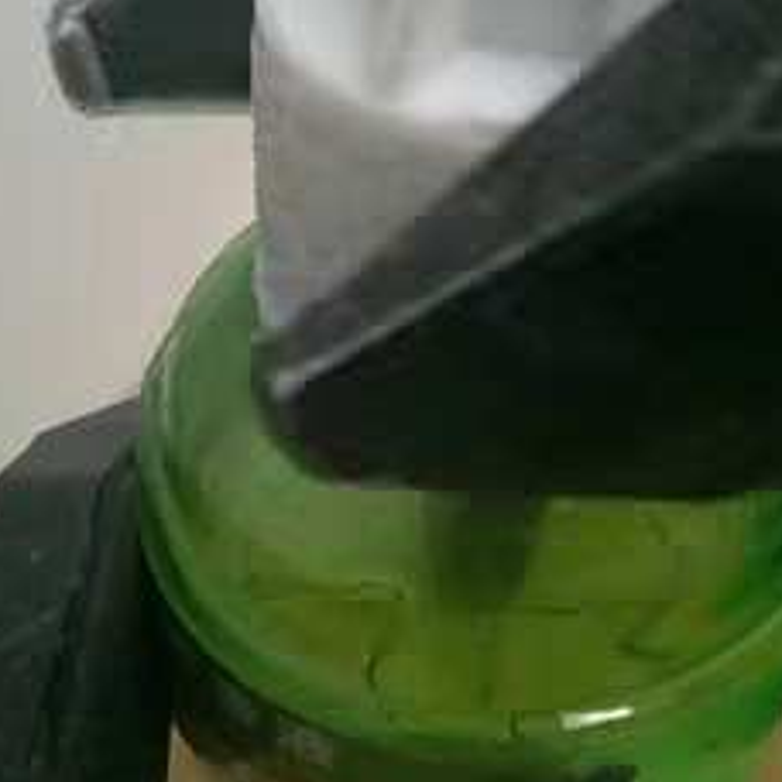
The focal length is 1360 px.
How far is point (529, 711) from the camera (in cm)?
6.6
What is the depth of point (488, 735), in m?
0.066
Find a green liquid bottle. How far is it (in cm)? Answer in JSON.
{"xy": [478, 711], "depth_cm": 6.6}
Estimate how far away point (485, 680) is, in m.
0.066
